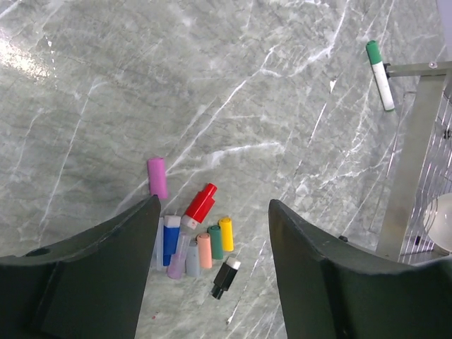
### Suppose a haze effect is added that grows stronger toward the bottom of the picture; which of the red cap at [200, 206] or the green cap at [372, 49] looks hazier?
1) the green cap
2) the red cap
2

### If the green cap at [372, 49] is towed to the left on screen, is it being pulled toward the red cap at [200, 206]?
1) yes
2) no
1

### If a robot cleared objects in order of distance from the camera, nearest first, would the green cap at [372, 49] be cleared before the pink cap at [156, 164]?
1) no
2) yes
1

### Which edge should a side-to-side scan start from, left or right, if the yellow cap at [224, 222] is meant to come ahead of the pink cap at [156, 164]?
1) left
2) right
2

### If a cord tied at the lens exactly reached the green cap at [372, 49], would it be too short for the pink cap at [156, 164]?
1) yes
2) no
2

